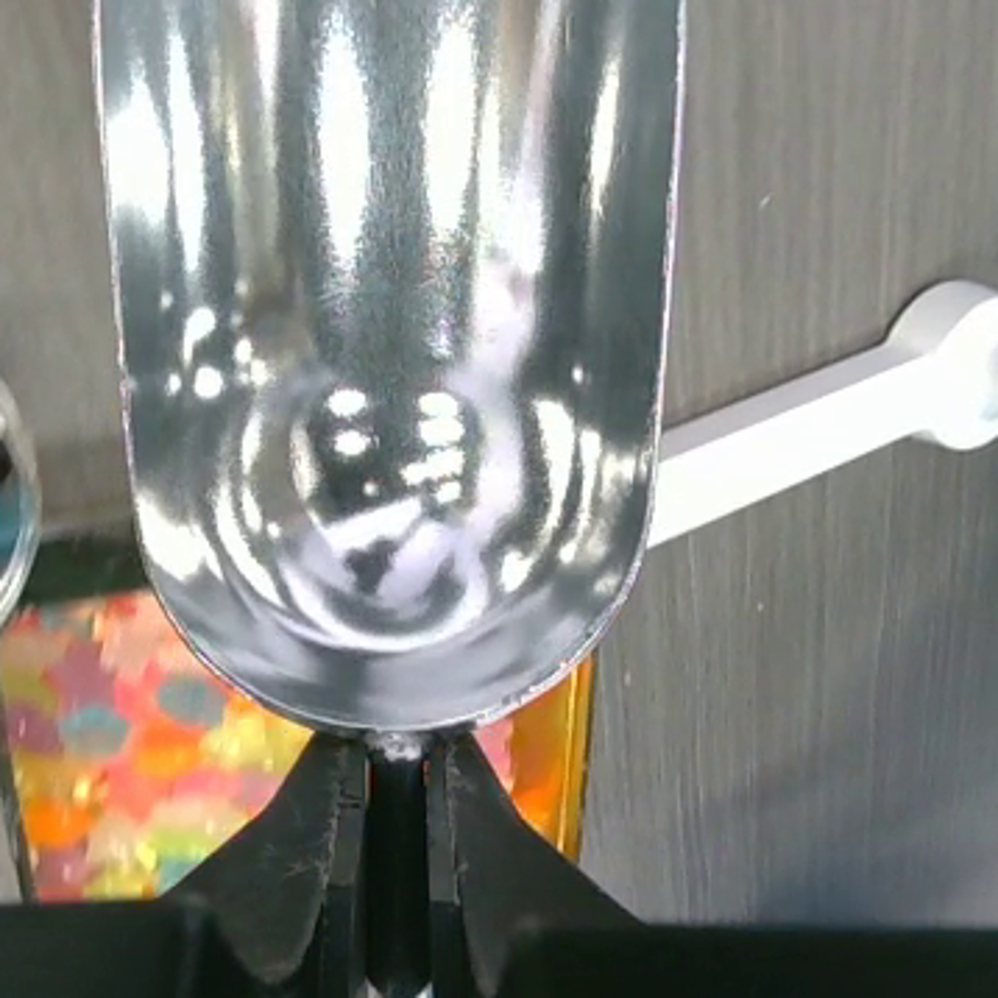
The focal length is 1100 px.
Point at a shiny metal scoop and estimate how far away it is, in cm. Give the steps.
Pixel: (394, 310)
Edge pixels: (121, 342), (664, 342)
Span in the image = 664 - 121 = 543 px
Real span ≈ 6.6 cm
Distance from the camera = focal length × real span / span in the image = 1100 × 6.6 / 543 = 13.4 cm
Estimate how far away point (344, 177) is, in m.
0.12
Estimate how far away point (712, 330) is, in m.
0.37
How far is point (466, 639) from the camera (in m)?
0.14
